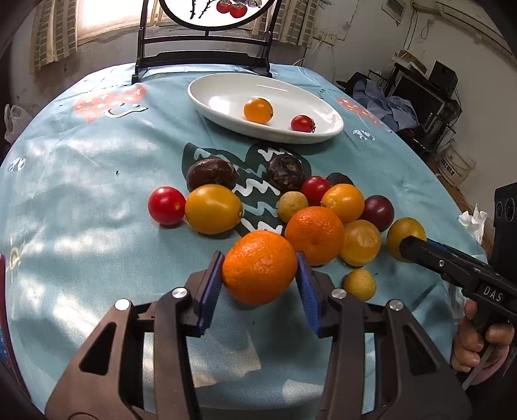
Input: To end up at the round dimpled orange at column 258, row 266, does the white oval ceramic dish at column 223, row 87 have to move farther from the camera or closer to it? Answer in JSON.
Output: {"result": "closer"}
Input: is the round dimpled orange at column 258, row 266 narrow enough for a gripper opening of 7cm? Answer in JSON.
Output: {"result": true}
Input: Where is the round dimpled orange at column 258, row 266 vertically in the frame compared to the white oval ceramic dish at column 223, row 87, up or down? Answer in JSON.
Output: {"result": "down"}
